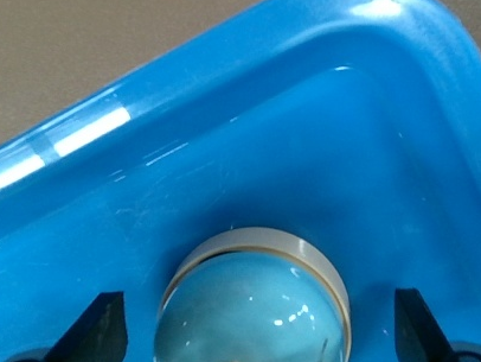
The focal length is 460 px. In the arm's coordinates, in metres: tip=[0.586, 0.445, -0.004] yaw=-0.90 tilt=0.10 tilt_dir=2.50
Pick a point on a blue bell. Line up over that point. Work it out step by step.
Blue bell: pixel (254, 325)
Spot straight below the gripper: (259, 298)
Offset right in the picture ≈ 0.004 m
Offset up in the picture ≈ 0.012 m, ignoring height (the point only appears below the landing spot because of the viewpoint)
Picture right, in the arm's axes = (cos(yaw), sin(yaw)) = (cos(-0.90), sin(-0.90)) = (0.622, -0.783)
Picture up, in the arm's axes = (-sin(yaw), cos(yaw)) = (0.783, 0.622)
Move = offset right · picture right + offset up · picture up = 0.004 · (0.622, -0.783) + 0.012 · (0.783, 0.622) = (0.012, 0.004) m
New position = tip + move = (0.586, 0.445) + (0.012, 0.004) = (0.598, 0.449) m
Distance to move = √(0.012² + 0.004²) = 0.013 m
Already lined up (within 0.02 m)? 0.013 < 0.02, so yes
